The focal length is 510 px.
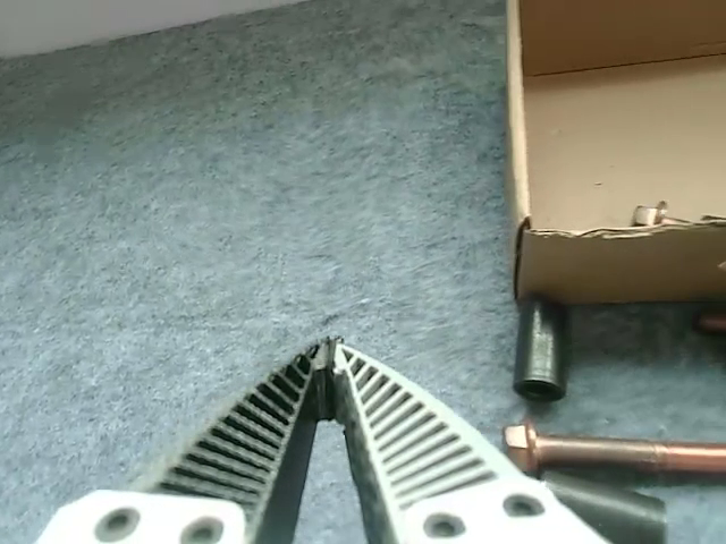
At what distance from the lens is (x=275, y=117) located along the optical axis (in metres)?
0.327

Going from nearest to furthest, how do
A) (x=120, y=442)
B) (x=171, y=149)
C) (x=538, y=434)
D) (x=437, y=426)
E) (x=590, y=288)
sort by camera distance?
(x=437, y=426), (x=538, y=434), (x=590, y=288), (x=120, y=442), (x=171, y=149)

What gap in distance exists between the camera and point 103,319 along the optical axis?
25.9 cm

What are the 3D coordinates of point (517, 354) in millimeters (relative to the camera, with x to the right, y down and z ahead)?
(57, 30, 187)

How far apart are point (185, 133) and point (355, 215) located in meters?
0.154

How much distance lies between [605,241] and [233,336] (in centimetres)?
15.7

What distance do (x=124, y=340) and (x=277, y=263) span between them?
8.2cm

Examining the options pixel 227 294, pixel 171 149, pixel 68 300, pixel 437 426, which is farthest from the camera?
pixel 171 149

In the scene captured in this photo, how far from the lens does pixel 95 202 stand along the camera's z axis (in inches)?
12.56

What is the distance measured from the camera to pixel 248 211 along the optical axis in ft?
0.919

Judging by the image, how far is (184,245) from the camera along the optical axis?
0.277 metres

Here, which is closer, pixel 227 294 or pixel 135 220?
pixel 227 294

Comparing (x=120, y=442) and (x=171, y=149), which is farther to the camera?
(x=171, y=149)

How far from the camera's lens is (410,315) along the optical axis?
21.7 centimetres

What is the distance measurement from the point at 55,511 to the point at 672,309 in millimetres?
251

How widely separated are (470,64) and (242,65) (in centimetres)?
16.8

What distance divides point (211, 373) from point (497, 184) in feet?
0.524

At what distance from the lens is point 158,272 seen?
10.60 inches

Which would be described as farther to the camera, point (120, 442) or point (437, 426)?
point (120, 442)

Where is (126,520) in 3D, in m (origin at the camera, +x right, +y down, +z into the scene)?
(-0.033, 0.035, 0.073)

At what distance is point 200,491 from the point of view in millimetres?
82

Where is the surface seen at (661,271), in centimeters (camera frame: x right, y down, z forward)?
(10.3, 0.0, 17.7)

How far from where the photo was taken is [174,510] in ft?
0.238
